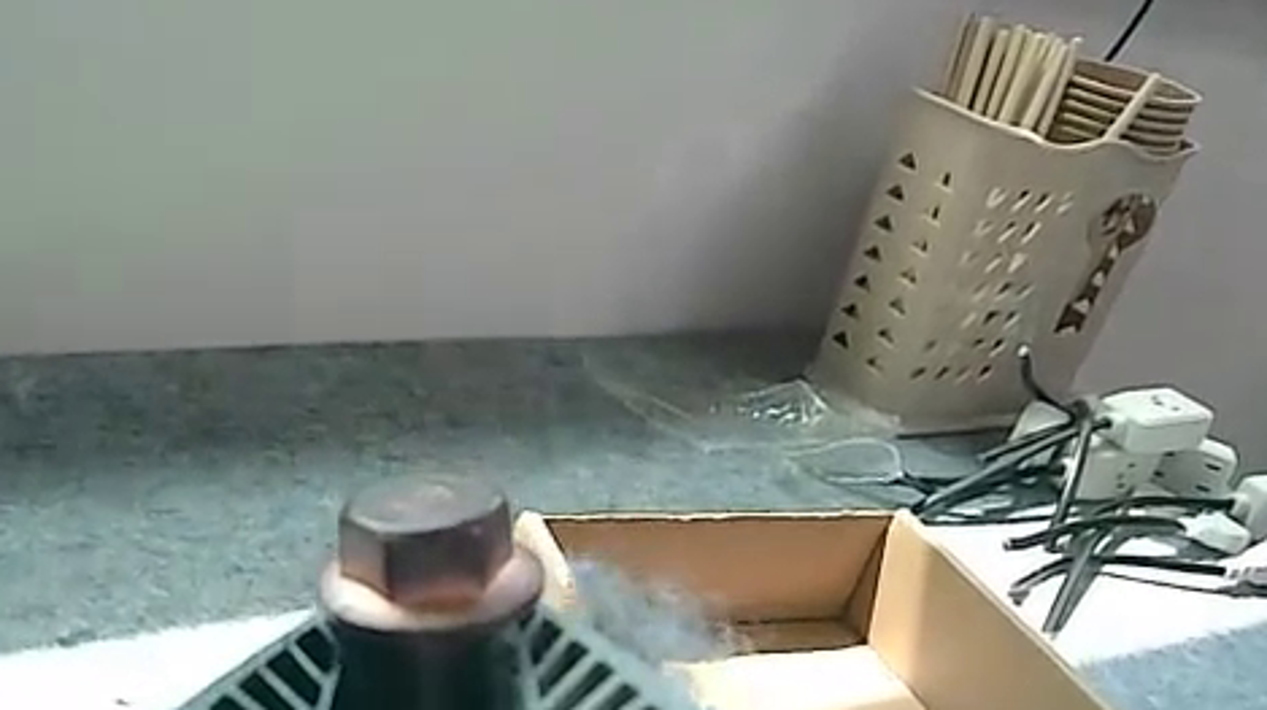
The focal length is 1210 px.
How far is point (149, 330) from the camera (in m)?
0.513
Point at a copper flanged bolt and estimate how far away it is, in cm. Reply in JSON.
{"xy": [428, 560], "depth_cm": 12.0}
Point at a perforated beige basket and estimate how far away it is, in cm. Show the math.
Position in the image: (1003, 236)
Endpoints: (944, 426), (1045, 141)
Size in pixels = sqrt((1045 - 944)^2 + (426 - 141)^2) = 302 px
Physical size: about 14.3 cm
Distance from the camera = focal length * physical size / size in pixels = 1210 * 14.3 / 302 = 57.3 cm
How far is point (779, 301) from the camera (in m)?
0.666
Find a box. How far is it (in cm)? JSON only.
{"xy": [895, 689], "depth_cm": 42.1}
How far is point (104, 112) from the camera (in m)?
0.453
